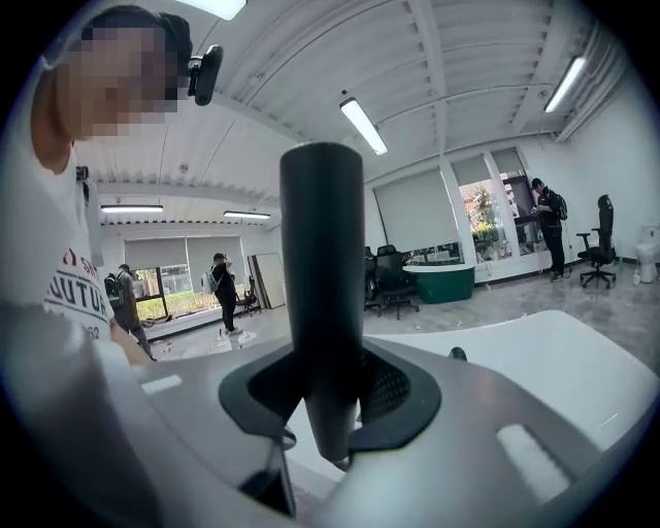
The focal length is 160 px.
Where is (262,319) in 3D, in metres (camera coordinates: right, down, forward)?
(-1.765, 1.443, 3.483)

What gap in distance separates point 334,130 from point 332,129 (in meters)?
0.036

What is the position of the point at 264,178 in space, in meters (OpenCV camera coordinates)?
(-1.327, -1.555, 2.609)

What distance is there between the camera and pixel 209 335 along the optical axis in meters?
2.704

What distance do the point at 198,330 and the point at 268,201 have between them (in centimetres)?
381.6

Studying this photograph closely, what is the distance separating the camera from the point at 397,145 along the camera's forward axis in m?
2.289

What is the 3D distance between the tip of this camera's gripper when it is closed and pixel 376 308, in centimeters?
286.8

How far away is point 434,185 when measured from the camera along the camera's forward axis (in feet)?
8.784

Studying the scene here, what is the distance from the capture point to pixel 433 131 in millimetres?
1898

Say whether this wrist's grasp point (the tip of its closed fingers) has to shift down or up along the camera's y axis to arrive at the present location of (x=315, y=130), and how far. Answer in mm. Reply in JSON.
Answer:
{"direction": "up", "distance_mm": 1825}

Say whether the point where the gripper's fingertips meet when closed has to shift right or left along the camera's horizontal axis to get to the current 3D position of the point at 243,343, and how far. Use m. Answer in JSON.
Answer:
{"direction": "left", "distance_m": 1.544}

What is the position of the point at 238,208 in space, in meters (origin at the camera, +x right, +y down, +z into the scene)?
(-2.480, -1.345, 3.550)

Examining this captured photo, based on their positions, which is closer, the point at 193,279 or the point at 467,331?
the point at 467,331

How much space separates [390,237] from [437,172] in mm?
1738

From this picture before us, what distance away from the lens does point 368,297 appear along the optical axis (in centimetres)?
245.8

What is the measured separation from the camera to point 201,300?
3.502 m

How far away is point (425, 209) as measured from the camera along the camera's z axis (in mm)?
2877

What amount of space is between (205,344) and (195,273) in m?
2.212

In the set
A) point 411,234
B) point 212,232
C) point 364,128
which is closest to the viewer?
point 364,128

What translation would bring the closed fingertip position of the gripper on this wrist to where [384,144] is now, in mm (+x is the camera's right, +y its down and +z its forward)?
(716, -1701, 1747)

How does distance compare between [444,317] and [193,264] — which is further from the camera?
[193,264]

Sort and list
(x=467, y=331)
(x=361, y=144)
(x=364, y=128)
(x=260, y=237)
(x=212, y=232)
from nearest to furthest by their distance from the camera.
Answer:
(x=467, y=331) → (x=364, y=128) → (x=361, y=144) → (x=212, y=232) → (x=260, y=237)

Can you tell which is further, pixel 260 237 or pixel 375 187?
pixel 260 237

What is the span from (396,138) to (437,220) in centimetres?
175.5

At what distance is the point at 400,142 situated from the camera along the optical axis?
2.206 metres

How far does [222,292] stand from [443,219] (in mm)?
4638

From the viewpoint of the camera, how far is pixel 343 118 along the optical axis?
5.220 feet
